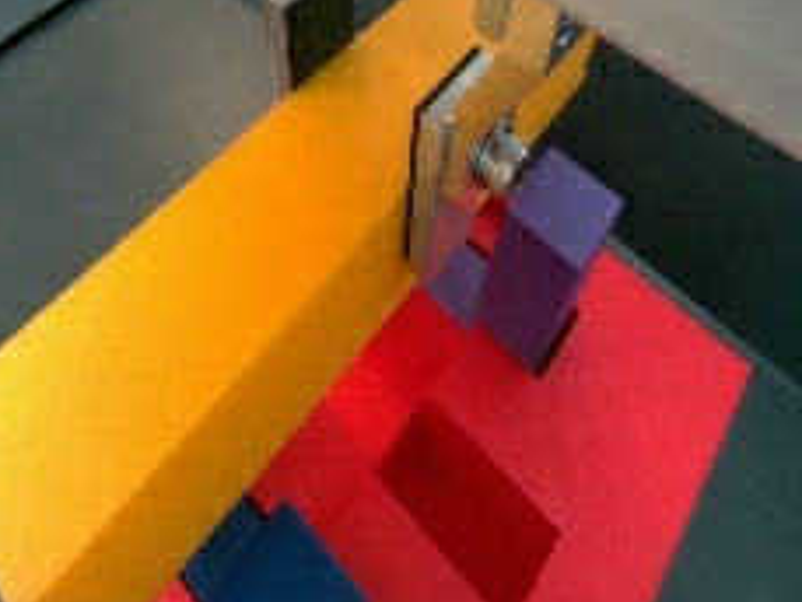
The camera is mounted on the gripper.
Which of the yellow bar and the purple post seen at (555, 229) is at the front, depth-wise?
Going with the yellow bar.
Give your best guess for how wide the purple post seen at (555, 229) is.
3.1 cm
How far do you reckon the yellow bar seen at (103, 442) is from the purple post seen at (555, 229)?
Somewhere around 14.8 cm.
